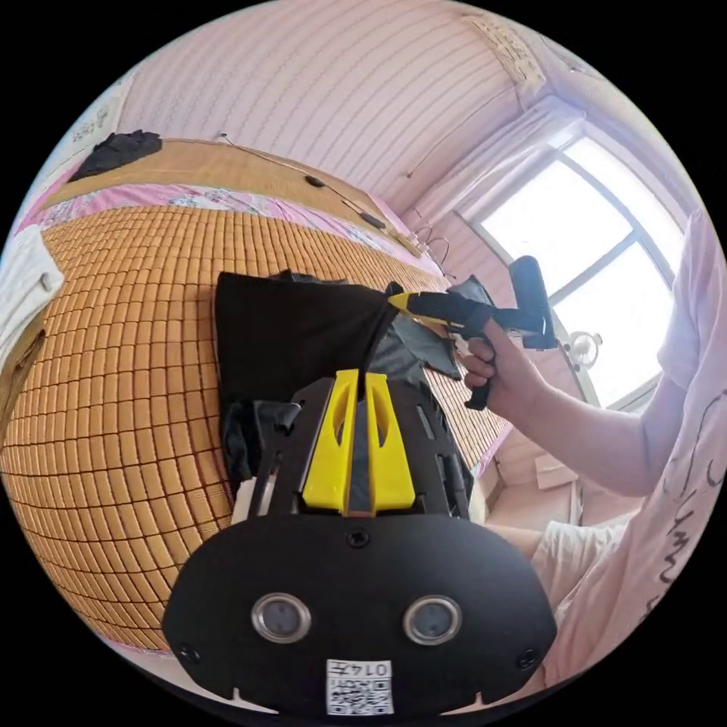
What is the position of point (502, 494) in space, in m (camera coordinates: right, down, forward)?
(1.194, 1.072, 1.440)

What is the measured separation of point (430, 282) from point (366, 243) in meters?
0.408

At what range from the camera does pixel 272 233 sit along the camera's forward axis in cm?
47.3

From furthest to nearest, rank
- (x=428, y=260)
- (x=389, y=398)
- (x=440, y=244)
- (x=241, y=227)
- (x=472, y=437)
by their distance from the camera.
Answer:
(x=440, y=244), (x=428, y=260), (x=472, y=437), (x=241, y=227), (x=389, y=398)

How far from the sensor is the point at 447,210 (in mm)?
1507

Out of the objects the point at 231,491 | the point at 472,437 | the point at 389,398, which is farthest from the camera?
the point at 472,437

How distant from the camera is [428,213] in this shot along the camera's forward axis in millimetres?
1573

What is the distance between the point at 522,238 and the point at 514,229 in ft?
0.393

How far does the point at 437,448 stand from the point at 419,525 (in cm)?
3.3

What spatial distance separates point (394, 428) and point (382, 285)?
0.664 m

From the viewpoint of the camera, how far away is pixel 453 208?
154.0 cm

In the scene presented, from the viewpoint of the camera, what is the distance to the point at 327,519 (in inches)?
1.96

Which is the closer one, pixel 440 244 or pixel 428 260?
pixel 428 260

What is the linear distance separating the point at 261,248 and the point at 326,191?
2.762 feet

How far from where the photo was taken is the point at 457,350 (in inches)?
29.72

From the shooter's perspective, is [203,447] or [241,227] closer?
[203,447]

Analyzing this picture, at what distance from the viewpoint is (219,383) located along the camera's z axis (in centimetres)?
25.6

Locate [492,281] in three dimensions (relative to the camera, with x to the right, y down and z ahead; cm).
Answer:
(103.5, -72.9, 146.2)

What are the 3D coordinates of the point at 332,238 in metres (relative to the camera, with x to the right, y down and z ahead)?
(-0.113, -0.459, 0.648)

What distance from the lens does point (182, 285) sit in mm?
270

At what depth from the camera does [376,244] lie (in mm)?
855

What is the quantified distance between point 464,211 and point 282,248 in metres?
1.913

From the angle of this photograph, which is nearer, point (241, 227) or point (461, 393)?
point (241, 227)
